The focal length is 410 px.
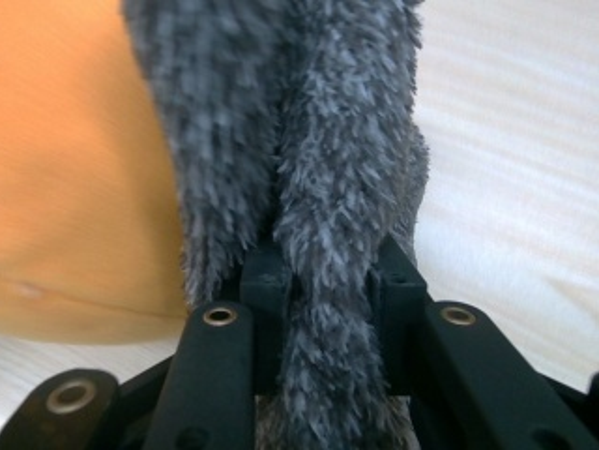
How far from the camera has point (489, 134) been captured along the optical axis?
0.628 feet

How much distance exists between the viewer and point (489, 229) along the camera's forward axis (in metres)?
0.17

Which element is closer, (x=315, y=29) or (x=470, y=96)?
(x=315, y=29)

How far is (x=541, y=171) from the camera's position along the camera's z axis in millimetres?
186

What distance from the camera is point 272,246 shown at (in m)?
0.09

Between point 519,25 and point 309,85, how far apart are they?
0.628ft

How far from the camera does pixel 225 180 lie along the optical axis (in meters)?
0.08

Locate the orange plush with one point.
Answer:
(15, 160)

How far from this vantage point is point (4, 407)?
0.14 meters

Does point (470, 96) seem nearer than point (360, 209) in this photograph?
No

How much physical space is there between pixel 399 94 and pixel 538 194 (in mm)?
130

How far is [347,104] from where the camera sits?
0.261 ft

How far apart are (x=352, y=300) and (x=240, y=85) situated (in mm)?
47

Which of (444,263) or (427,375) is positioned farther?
(444,263)

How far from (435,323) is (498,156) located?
14.5cm

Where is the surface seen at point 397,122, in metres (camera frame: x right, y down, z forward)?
(0.020, -0.021, 0.083)

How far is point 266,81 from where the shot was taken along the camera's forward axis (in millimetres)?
82

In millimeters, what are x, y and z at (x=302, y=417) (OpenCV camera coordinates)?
(0, 34, 72)
